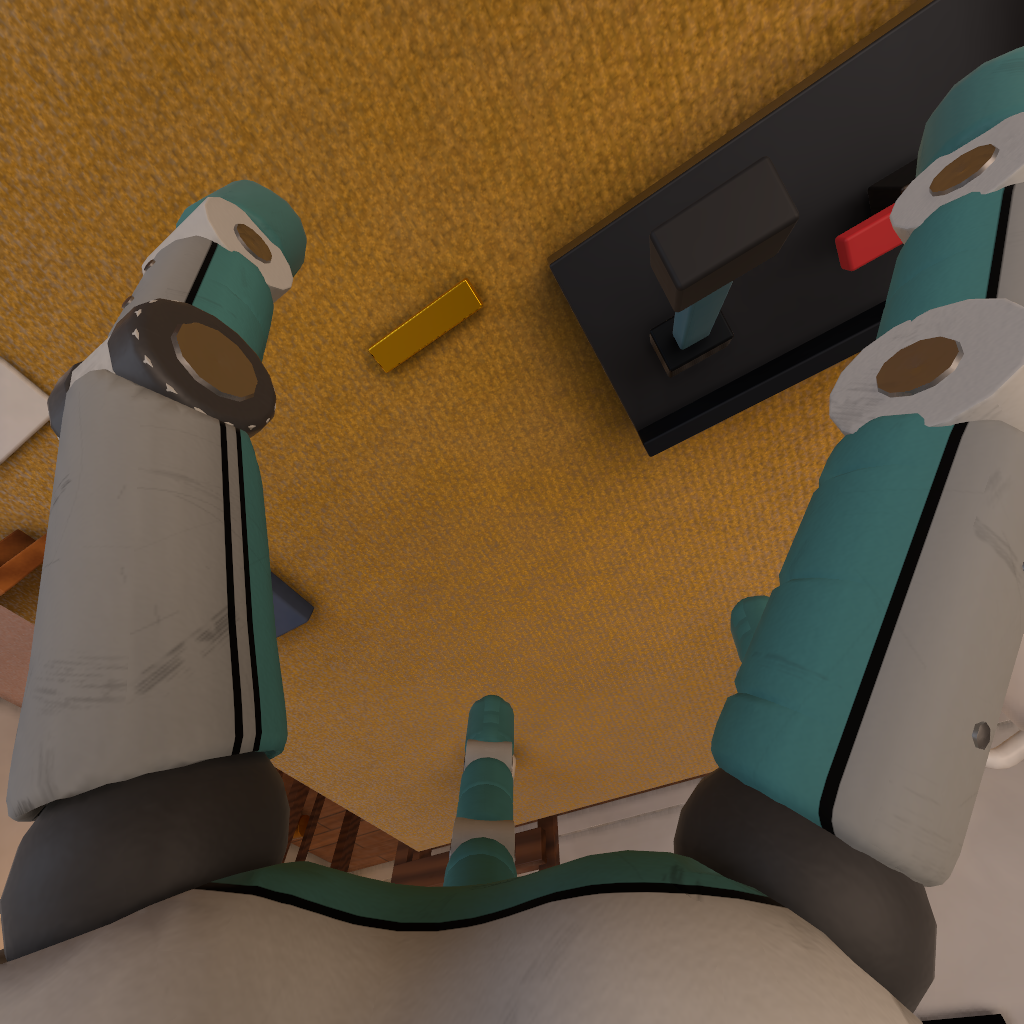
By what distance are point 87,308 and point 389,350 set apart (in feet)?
0.805

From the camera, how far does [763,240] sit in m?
0.159

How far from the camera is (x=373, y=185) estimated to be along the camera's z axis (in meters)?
0.339

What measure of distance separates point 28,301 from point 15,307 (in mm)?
14

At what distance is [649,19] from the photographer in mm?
290

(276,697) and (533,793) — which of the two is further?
(533,793)

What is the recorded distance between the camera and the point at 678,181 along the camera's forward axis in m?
0.302

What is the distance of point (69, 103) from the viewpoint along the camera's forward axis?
1.038ft

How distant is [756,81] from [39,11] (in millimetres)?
443

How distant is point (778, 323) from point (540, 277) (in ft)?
0.584

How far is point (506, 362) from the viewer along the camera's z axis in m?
0.408

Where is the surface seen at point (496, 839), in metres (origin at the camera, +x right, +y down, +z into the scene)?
(-0.004, 0.092, 0.135)

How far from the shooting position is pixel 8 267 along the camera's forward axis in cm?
37.3

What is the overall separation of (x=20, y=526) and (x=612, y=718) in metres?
0.751

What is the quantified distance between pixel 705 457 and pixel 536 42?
332 mm

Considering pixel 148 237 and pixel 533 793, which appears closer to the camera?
pixel 148 237

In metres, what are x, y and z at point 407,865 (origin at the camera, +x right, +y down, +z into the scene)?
(-0.240, 0.813, 1.106)

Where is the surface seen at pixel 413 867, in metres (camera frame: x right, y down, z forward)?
(-0.224, 0.809, 1.093)

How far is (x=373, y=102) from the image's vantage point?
1.028 feet

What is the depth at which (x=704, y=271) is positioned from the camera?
0.540 feet

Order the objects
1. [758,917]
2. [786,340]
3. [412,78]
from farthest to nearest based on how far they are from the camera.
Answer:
[786,340], [412,78], [758,917]

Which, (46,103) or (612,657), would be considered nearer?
(46,103)

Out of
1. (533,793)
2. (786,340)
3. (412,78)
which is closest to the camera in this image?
(412,78)
